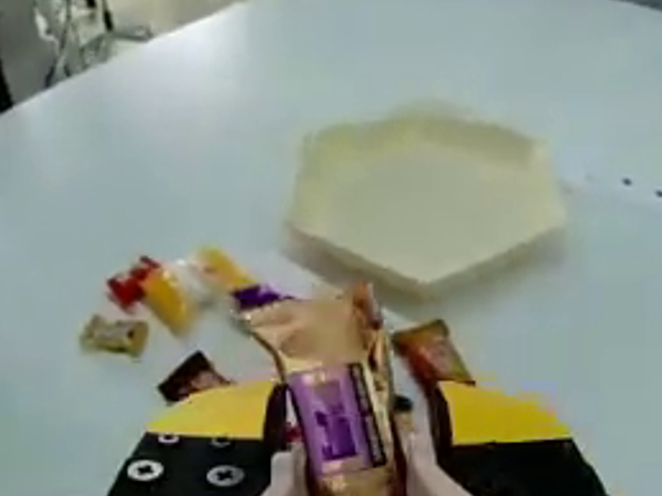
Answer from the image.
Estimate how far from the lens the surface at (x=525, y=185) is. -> Roughly 0.412 meters.
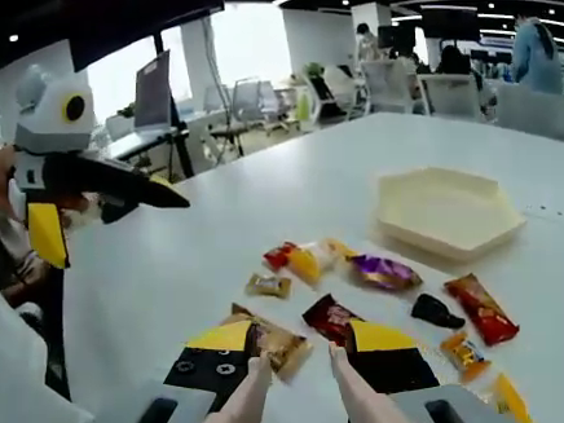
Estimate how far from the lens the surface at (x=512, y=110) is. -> Roughly 0.683 meters.
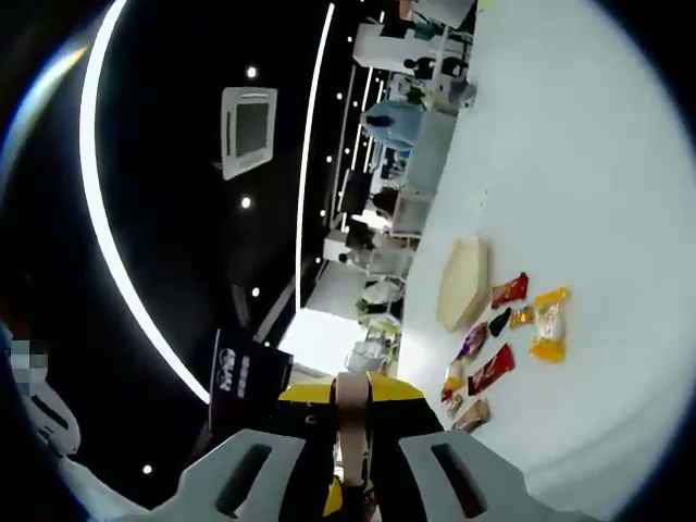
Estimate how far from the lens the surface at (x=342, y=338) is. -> Roughly 5.352 meters.
